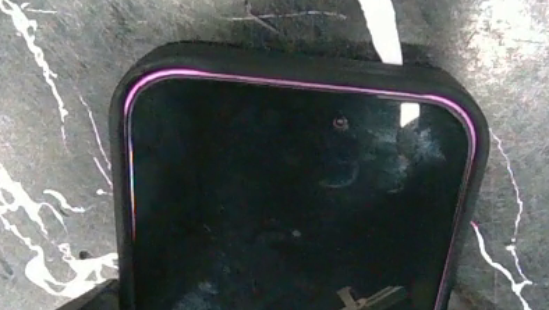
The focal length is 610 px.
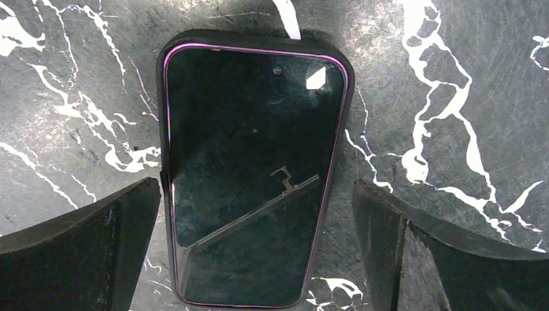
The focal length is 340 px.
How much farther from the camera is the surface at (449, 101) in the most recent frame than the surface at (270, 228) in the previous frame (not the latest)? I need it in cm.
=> 2.3 cm
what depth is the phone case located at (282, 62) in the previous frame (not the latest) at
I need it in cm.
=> 11.8 cm
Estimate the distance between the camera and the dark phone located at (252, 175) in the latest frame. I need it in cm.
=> 15.1 cm
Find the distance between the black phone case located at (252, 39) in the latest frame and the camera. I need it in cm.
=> 12.7 cm
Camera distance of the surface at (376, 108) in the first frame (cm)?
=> 11.5 cm
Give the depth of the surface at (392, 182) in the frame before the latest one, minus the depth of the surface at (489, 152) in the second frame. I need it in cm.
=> -4.3 cm
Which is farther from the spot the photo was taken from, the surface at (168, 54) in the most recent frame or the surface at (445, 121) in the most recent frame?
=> The surface at (445, 121) in the most recent frame
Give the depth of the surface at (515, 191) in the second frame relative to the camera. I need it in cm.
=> 17.6 cm
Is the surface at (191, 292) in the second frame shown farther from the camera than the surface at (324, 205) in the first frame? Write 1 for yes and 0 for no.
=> 1
